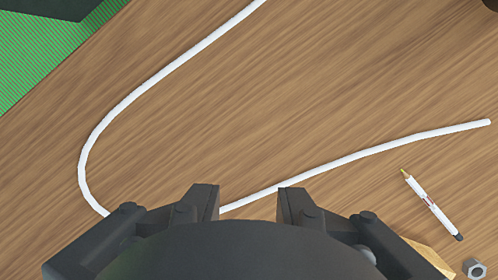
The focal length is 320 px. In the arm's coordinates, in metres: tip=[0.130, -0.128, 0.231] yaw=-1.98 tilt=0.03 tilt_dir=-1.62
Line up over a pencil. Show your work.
Pencil: pixel (432, 206)
Going straight down, the gripper lands at: (245, 106)
Gap right in the picture: about 0.193 m
Gap up in the picture: about -0.096 m
Picture right, in the arm's axes = (cos(yaw), sin(yaw)) = (cos(-1.98), sin(-1.98)) = (-0.398, -0.917)
Picture up, in the arm's axes = (-sin(yaw), cos(yaw)) = (0.917, -0.398)
Move = gap right * picture right + gap up * picture up = 0.193 * (-0.398, -0.917) + (-0.096) * (0.917, -0.398) = (-0.165, -0.139) m
Target = tip + move = (0.130, -0.128) + (-0.165, -0.139) = (-0.035, -0.267) m
Distance to move = sqrt((-0.165)^2 + (-0.139)^2) = 0.216 m
Lined up already (within 0.02 m)? 0.216 >= 0.02, so no
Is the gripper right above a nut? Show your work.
Nut: pixel (475, 272)
Going straight down, the gripper lands at: (245, 106)
Gap right in the picture: about 0.257 m
Gap up in the picture: about -0.176 m
Picture right, in the arm's axes = (cos(yaw), sin(yaw)) = (cos(-1.98), sin(-1.98)) = (-0.398, -0.917)
Picture up, in the arm's axes = (-sin(yaw), cos(yaw)) = (0.917, -0.398)
Move = gap right * picture right + gap up * picture up = 0.257 * (-0.398, -0.917) + (-0.176) * (0.917, -0.398) = (-0.264, -0.166) m
Target = tip + move = (0.130, -0.128) + (-0.264, -0.166) = (-0.134, -0.294) m
Distance to move = sqrt((-0.264)^2 + (-0.166)^2) = 0.312 m
Lined up (within 0.02 m)? 0.312 >= 0.02, so no
